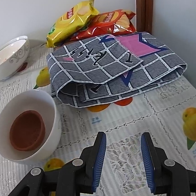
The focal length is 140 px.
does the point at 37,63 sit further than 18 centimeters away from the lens yes
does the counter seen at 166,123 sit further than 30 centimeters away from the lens no
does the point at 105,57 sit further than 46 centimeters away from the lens no
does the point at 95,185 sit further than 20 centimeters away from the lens no
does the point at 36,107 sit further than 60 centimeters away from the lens no
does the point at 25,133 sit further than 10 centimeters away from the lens yes
